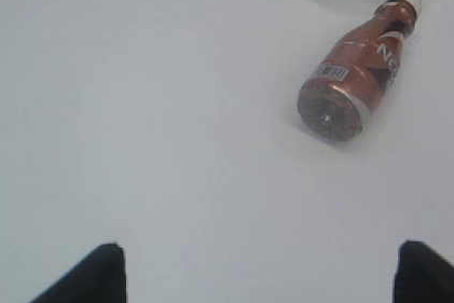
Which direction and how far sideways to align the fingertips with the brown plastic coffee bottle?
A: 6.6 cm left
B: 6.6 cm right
B: 6.6 cm right
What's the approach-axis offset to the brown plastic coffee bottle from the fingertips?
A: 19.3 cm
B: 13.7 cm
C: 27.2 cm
C: 27.2 cm
